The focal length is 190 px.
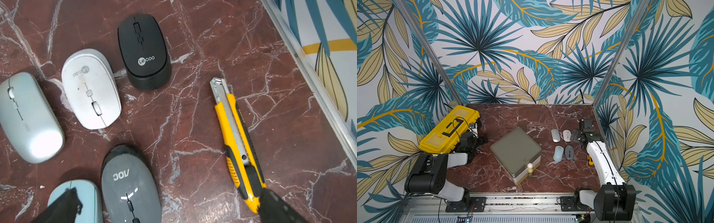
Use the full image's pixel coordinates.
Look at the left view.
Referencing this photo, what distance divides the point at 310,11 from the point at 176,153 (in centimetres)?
27.1

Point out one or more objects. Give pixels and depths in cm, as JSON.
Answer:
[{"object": "yellow-black utility knife", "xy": [236, 142], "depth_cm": 23.7}]

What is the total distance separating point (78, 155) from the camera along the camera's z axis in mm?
241

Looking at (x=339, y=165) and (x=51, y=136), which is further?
(x=339, y=165)

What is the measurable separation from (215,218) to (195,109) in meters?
0.130

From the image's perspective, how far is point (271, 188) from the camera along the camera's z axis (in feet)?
0.839

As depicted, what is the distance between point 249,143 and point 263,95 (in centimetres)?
6.7

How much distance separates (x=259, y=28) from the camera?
264mm

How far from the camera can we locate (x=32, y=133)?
21.5cm

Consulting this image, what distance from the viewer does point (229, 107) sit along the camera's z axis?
0.240 meters

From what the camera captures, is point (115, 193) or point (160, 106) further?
point (160, 106)

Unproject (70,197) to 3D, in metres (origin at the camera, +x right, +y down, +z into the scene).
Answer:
(-0.052, 0.038, 0.090)

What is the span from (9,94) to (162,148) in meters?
0.201

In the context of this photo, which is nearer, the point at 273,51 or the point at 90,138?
the point at 90,138

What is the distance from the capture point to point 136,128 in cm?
24.8

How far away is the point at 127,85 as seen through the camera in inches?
9.77

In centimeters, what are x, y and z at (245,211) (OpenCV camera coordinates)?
(8.4, 11.6, 25.3)

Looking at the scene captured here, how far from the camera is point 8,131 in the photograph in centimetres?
21.5
